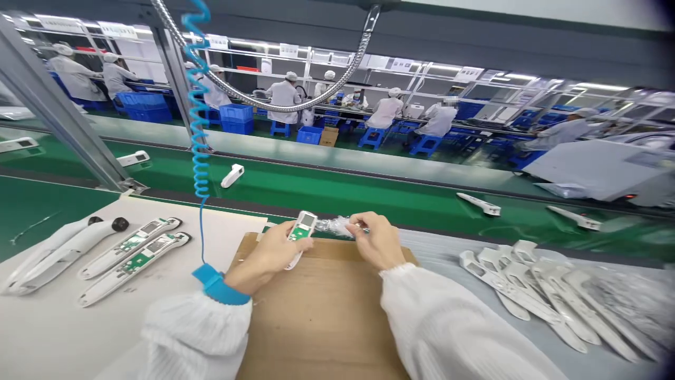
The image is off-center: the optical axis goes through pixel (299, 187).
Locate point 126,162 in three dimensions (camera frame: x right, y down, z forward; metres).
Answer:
(-0.609, -0.119, 0.579)

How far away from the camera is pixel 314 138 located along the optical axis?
9.738ft

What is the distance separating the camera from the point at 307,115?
123.08 inches

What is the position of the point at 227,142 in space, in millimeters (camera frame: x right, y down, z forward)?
(-412, -352, 951)

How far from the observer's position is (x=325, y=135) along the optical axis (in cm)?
306.1

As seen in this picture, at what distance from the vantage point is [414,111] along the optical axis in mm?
2983

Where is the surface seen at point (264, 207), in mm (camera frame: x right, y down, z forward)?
(-88, 63, 413)

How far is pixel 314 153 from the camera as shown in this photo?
4.631 ft

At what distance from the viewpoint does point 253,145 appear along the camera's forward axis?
3.463 feet

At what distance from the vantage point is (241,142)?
38.94 inches

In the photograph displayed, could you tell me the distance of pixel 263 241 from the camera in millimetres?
241

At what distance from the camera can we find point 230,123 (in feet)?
9.570
